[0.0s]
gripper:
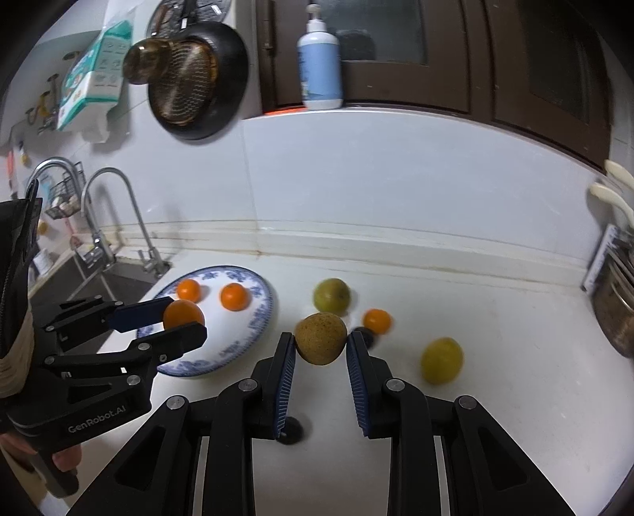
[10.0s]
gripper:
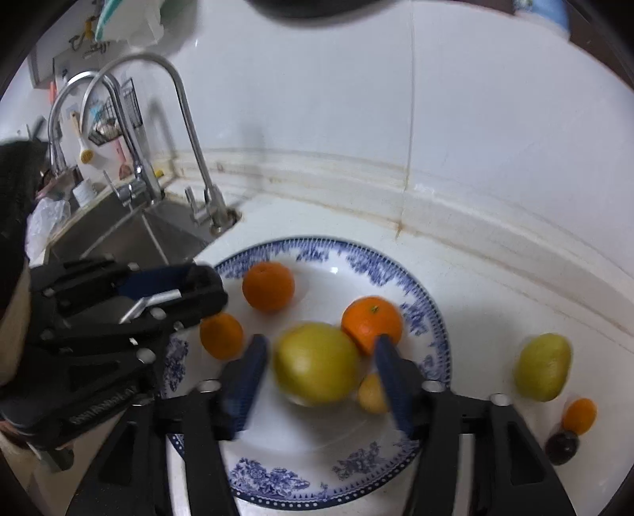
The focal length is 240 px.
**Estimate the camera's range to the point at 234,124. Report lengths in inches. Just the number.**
11.8

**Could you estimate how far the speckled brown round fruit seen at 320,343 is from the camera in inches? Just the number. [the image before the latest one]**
4.5

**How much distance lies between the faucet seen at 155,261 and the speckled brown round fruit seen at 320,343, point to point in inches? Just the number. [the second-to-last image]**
18.6

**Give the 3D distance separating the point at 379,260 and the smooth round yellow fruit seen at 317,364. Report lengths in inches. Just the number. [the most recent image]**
5.0

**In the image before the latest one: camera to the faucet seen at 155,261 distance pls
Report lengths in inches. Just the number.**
16.9

